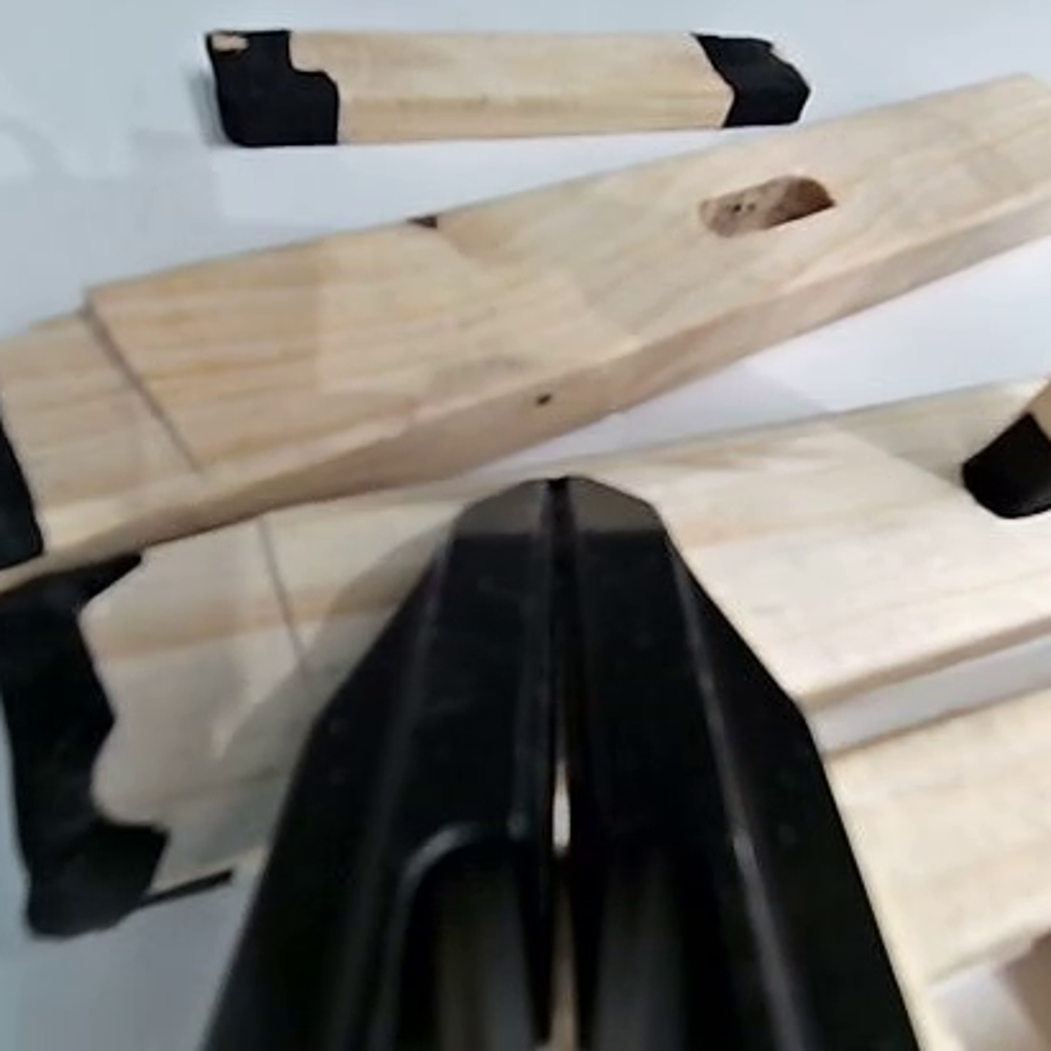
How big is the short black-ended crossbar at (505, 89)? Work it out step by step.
Physical span ≈ 13.7 cm
Edge pixels: (213, 89), (809, 89)
Span in pixels = 809 - 213 = 596 px
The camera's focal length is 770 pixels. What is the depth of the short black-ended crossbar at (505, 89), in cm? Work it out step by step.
Distance = focal length · physical span / span in pixels = 770 · 13.7 / 596 = 17.7 cm
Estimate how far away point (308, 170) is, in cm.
15.5
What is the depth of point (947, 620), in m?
0.10
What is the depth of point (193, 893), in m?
0.08
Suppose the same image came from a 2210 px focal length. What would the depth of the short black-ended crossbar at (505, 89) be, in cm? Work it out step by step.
Distance = focal length · physical span / span in pixels = 2210 · 13.7 / 596 = 50.8 cm
